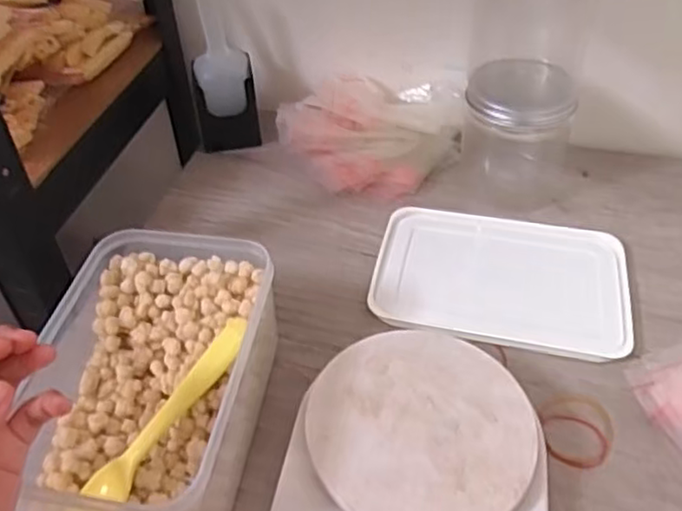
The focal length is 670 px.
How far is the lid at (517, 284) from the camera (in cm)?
53.1
